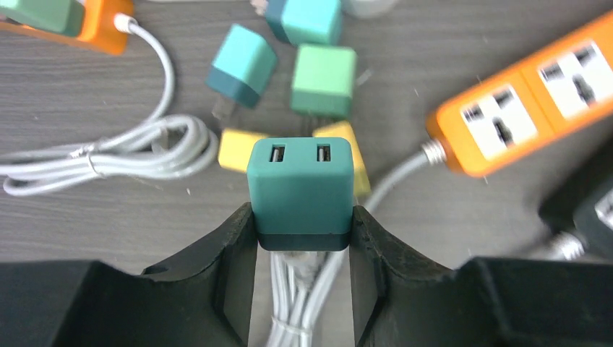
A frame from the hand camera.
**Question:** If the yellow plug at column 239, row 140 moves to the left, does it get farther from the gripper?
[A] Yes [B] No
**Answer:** [A]

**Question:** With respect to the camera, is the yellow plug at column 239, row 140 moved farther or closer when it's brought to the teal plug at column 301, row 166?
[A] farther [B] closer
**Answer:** [B]

